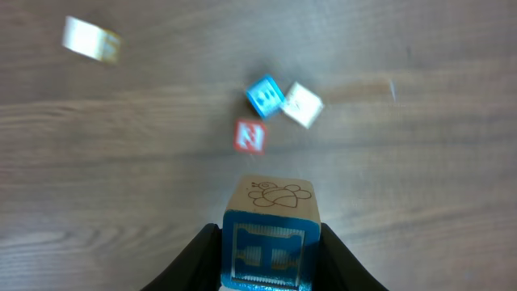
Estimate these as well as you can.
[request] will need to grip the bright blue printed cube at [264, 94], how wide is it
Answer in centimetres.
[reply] 3.0 cm.
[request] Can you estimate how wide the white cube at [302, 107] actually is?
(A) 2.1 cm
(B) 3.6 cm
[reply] B
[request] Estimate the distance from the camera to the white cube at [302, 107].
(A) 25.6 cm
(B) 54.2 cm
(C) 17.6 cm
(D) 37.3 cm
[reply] A
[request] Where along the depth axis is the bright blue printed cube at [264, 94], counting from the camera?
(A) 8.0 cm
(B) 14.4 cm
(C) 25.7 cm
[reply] C
